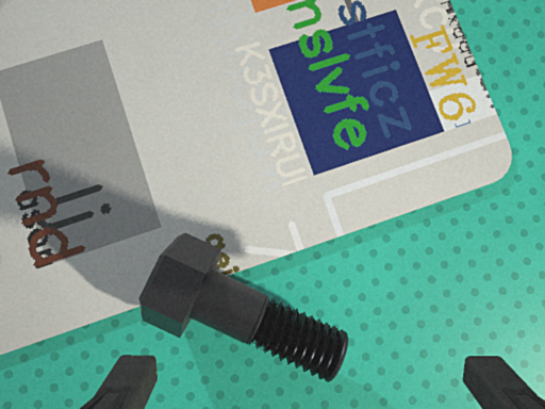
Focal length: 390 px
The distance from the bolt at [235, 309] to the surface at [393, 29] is 14.1 centimetres.
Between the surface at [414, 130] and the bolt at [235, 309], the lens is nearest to the bolt at [235, 309].
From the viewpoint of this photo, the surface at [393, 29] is 17.7 centimetres away.
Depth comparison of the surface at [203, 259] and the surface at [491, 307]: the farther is the surface at [491, 307].
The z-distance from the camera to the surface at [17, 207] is 16.4 centimetres.
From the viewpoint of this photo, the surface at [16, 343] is 15.7 centimetres away.
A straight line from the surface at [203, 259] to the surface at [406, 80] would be 11.9 centimetres long.
